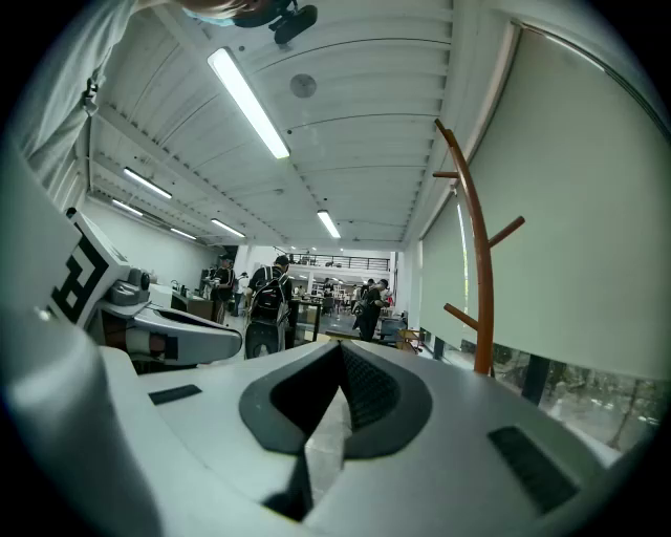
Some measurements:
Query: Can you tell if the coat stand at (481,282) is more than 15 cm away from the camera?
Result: yep
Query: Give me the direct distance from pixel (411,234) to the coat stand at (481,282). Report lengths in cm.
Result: Roughly 345.3 cm in a straight line.
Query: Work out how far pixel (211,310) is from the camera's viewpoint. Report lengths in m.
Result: The camera is 2.315 m from pixel (211,310).
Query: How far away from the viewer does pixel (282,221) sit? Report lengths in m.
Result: Around 4.057 m.
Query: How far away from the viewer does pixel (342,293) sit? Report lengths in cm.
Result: That's 523.6 cm.
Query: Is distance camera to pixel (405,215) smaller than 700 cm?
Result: yep
